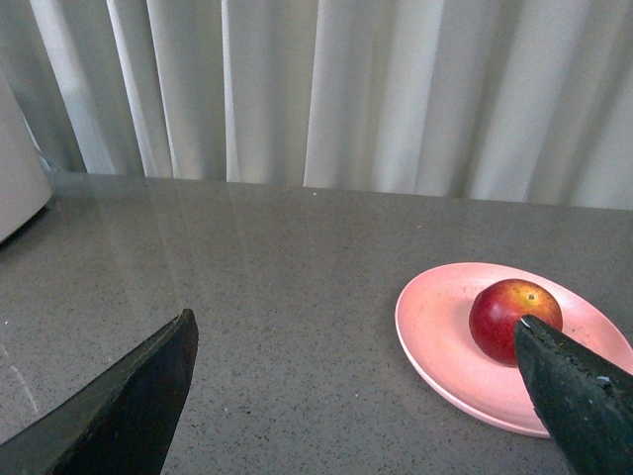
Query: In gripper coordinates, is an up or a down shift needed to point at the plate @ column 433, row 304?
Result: down
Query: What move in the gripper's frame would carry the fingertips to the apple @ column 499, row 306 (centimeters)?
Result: right by 16.0; down by 16.0; forward by 20.5
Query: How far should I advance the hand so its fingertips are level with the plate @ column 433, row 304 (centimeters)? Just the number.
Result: 28.1
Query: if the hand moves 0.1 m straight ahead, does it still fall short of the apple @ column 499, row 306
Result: Yes
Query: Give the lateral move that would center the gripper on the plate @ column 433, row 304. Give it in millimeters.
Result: right by 128
